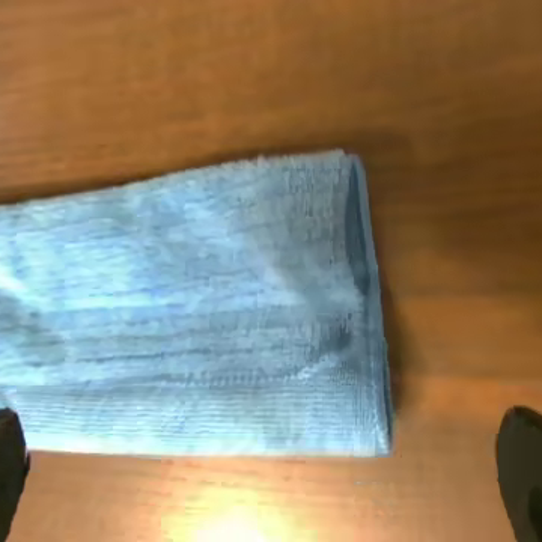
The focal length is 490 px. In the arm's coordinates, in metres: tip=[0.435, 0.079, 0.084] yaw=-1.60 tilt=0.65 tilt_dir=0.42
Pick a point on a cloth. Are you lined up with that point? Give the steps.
Cloth: pixel (148, 310)
Spot straight below the gripper: (328, 401)
Offset right in the picture ≈ -0.072 m
Offset up in the picture ≈ 0.033 m
Picture right, in the arm's axes = (cos(yaw), sin(yaw)) = (cos(-1.60), sin(-1.60)) = (-0.029, -1.000)
Picture up, in the arm's axes = (-sin(yaw), cos(yaw)) = (1.000, -0.029)
Move = offset right · picture right + offset up · picture up = -0.072 · (-0.029, -1.000) + 0.033 · (1.000, -0.029) = (0.035, 0.071) m
New position = tip + move = (0.435, 0.079) + (0.035, 0.071) = (0.470, 0.150) m
Distance to move = √(0.035² + 0.071²) = 0.079 m
Lined up (within 0.02 m)? 0.079 ≥ 0.02, so no
